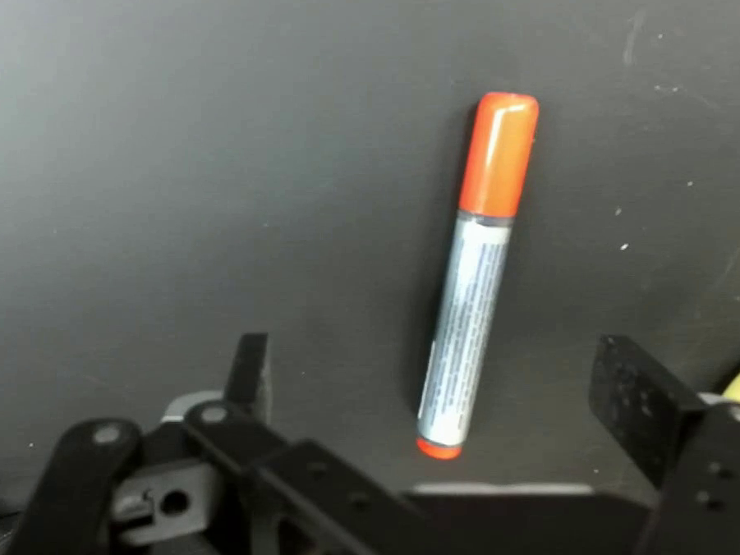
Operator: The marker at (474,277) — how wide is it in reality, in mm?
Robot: Somewhere near 18 millimetres.
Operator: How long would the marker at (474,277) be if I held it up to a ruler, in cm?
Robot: 13.0 centimetres end to end.
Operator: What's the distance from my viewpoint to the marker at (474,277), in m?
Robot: I'd estimate 0.196 metres.
